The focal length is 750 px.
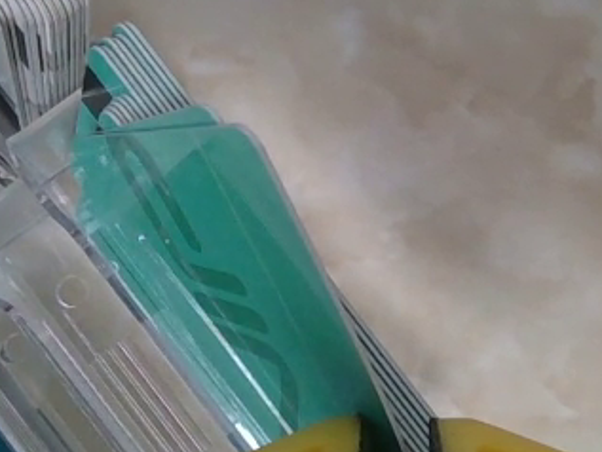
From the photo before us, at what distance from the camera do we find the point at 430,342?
0.22 m

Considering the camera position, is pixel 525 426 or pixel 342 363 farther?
pixel 525 426

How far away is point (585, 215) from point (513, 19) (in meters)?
0.07

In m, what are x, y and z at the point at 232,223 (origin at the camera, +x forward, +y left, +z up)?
(0.095, 0.008, 0.000)

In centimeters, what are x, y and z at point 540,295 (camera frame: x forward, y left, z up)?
(22.0, -7.2, -2.1)

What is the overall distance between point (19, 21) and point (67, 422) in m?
0.13

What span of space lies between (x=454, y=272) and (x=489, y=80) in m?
0.06

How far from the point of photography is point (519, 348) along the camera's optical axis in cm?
22.0

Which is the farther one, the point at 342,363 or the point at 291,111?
the point at 291,111

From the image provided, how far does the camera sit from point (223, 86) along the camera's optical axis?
22.4 cm

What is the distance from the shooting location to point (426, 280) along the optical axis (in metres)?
0.22

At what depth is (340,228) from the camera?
222 mm

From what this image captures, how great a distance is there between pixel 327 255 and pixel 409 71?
61 millimetres

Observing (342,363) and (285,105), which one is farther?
(285,105)

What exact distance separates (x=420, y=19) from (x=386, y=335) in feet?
0.31

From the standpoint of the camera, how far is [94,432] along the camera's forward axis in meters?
0.21

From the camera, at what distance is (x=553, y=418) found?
0.719 feet

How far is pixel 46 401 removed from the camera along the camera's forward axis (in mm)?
209

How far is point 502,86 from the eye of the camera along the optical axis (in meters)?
0.22

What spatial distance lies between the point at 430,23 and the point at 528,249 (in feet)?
0.25

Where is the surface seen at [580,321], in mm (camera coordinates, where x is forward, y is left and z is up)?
(220, -85, -29)
